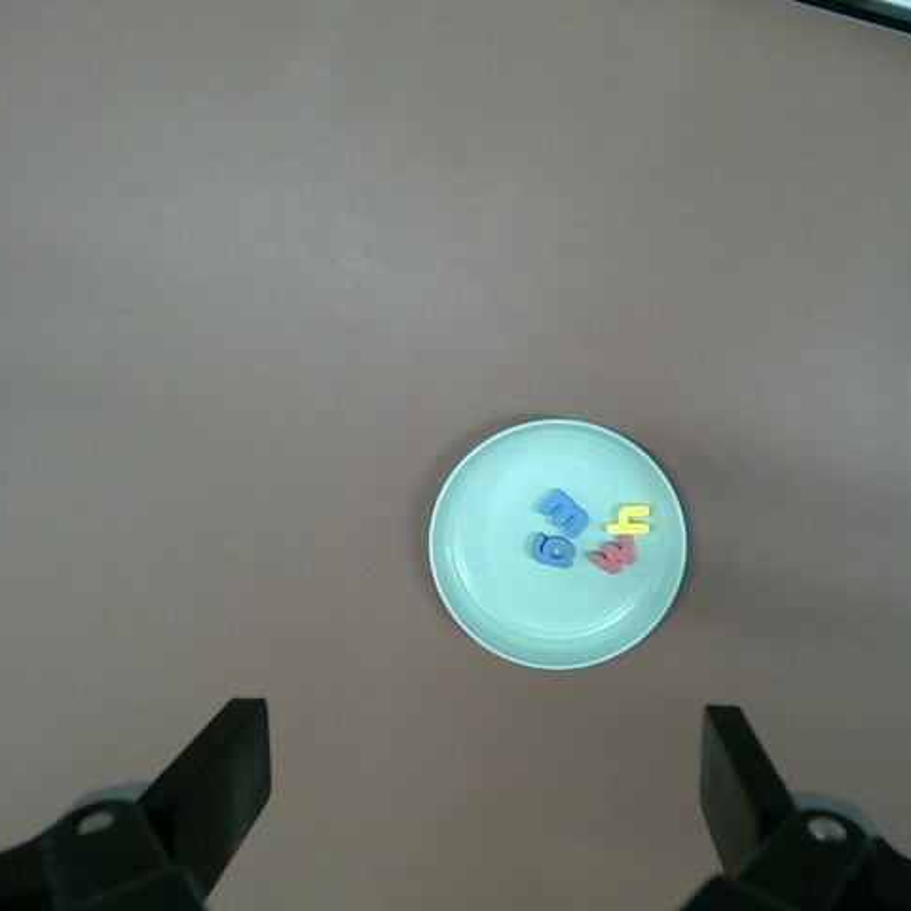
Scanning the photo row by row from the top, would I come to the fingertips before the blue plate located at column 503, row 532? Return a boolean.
False.

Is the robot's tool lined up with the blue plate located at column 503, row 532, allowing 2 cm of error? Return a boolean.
False

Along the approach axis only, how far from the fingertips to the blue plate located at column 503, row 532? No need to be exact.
Roughly 0.43 m.

